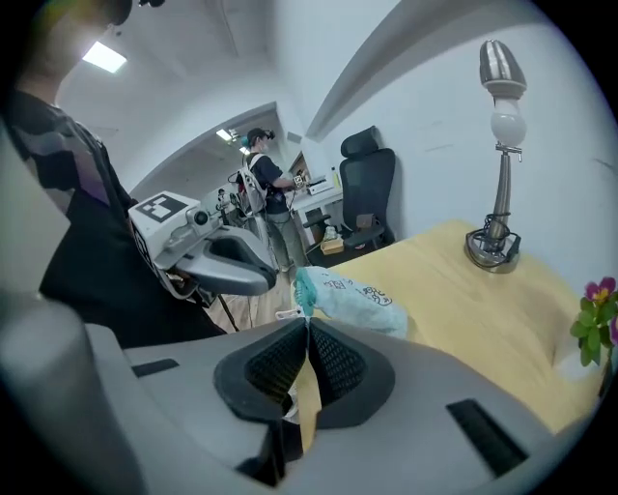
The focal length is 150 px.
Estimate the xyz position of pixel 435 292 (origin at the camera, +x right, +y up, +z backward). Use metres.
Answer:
(0.247, -0.090, -0.224)

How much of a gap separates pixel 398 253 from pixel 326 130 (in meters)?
1.62

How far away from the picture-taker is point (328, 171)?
1872 mm

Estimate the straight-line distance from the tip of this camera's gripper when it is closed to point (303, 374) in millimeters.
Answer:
168

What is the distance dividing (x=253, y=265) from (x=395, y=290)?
275mm

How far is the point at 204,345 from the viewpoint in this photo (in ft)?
0.17

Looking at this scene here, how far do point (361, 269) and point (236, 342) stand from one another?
33.8cm

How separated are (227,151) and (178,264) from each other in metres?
4.57

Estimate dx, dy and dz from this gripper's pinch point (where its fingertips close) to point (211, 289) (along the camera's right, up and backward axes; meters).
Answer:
(-0.088, 0.011, -0.018)

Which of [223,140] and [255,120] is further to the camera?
[223,140]

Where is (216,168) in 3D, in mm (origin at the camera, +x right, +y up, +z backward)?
(-2552, 2167, -3383)

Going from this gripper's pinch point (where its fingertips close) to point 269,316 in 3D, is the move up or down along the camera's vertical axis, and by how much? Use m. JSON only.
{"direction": "down", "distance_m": 0.603}

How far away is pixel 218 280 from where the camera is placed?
119 mm

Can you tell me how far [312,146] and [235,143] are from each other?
9.179 feet

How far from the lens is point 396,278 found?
0.29m

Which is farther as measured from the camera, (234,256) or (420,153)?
(420,153)

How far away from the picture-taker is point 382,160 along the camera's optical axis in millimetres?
725

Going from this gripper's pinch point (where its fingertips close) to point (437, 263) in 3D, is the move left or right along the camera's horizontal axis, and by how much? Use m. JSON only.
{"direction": "right", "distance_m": 0.312}

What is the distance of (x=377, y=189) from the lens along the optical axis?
0.83 m

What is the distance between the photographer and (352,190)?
1.05m

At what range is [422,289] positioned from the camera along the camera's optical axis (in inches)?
9.50

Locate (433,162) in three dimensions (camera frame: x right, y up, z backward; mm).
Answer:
(568, 380, -487)

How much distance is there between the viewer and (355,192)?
1025mm

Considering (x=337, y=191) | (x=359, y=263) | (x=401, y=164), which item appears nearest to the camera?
(x=359, y=263)

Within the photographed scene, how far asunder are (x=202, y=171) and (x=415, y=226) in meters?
4.84

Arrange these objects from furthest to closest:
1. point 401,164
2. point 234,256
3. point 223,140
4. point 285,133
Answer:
point 223,140, point 285,133, point 401,164, point 234,256

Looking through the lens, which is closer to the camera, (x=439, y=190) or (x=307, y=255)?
(x=439, y=190)
